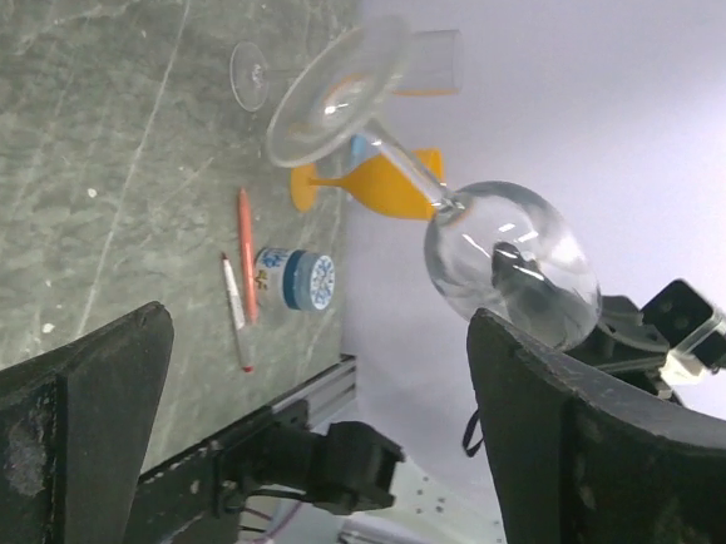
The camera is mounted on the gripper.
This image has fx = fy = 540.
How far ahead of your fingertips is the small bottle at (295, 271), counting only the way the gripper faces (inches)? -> Projected onto the approach axis, the distance from the fingertips to the small bottle at (295, 271) comes to 9.8in.
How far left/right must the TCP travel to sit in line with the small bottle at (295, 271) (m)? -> The left-right offset of the small bottle at (295, 271) with respect to the end effector is 0.042m left.
